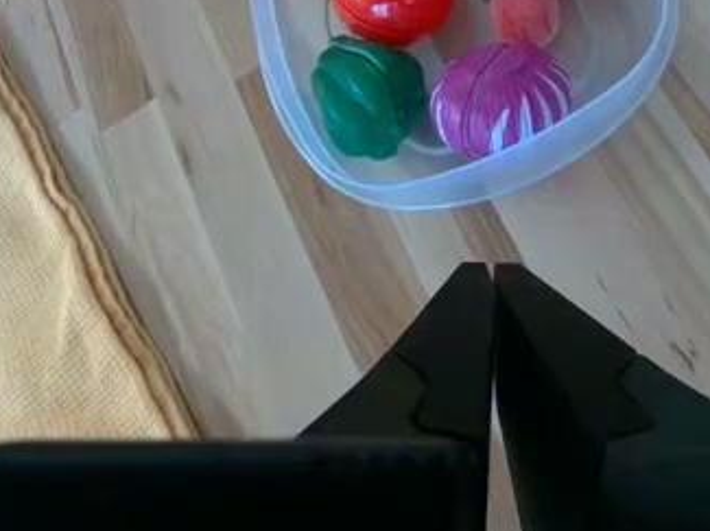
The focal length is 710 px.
### Turning the image 90 degrees clockwise, in which half would the magenta ball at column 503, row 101 land, top or bottom?
A: top
B: bottom
B

### Would the left arm have the shorter reach to the magenta ball, if arms stood at the photo's left and right edges?
A: yes
B: no
B

